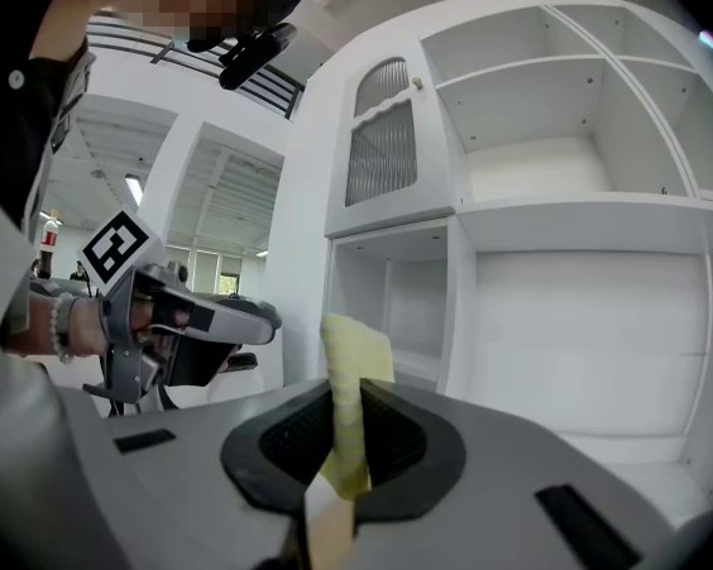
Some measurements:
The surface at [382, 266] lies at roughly 0.6 m from the camera.
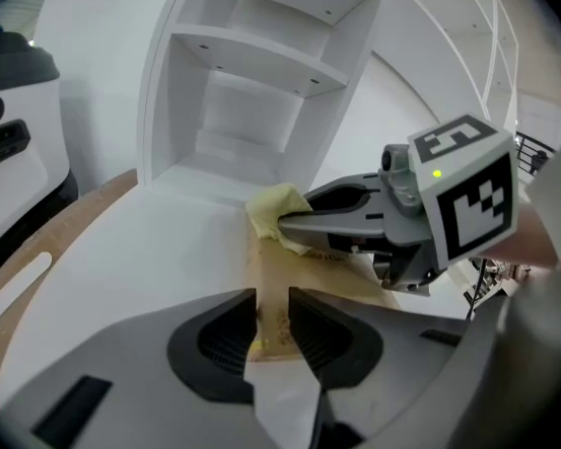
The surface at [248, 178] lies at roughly 0.3 m from the camera.
